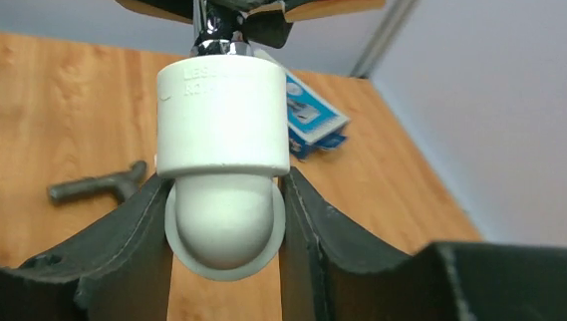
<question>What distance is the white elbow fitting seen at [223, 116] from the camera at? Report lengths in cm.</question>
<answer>11 centimeters</answer>
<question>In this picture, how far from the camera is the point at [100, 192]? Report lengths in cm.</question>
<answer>42 centimeters</answer>
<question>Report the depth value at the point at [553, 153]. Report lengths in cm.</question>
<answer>59 centimeters</answer>
